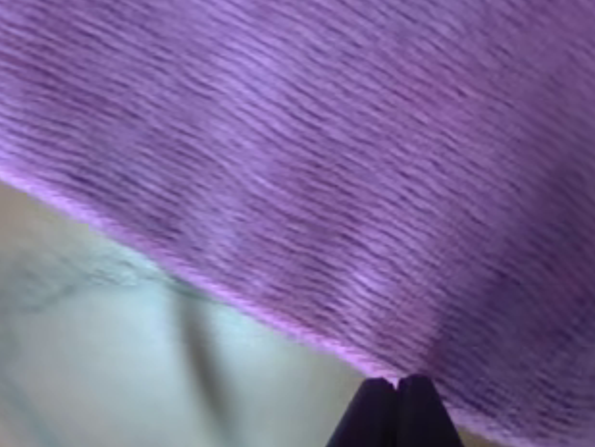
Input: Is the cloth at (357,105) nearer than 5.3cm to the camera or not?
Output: no
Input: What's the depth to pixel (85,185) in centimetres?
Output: 11.8cm
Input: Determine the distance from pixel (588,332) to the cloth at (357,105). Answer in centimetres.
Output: 5.5cm
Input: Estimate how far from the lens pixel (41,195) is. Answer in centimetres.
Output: 12.3cm
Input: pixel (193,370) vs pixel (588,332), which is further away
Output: pixel (193,370)
